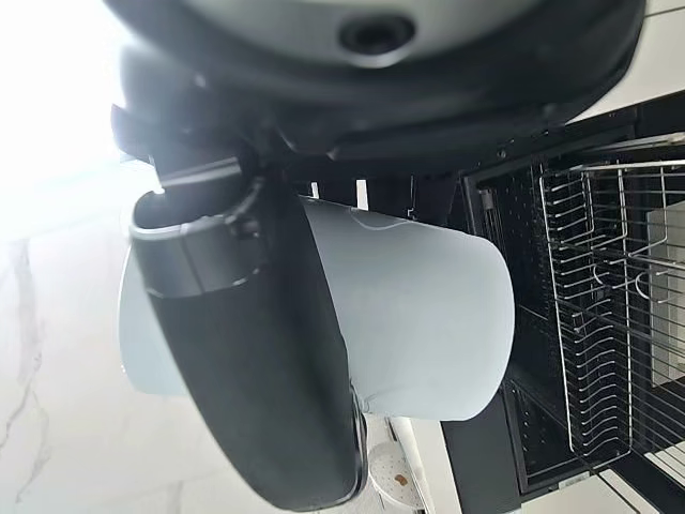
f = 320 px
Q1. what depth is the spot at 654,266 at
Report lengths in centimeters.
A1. 43.9 cm

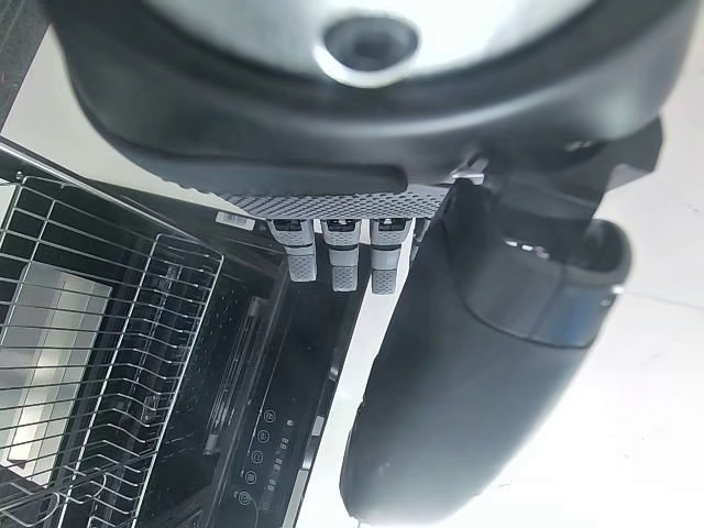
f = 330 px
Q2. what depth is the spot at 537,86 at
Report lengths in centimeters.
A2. 4.8 cm

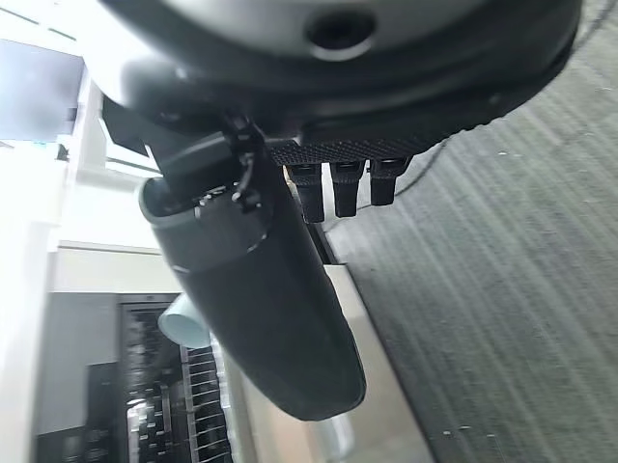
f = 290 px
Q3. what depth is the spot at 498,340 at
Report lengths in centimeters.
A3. 59.9 cm

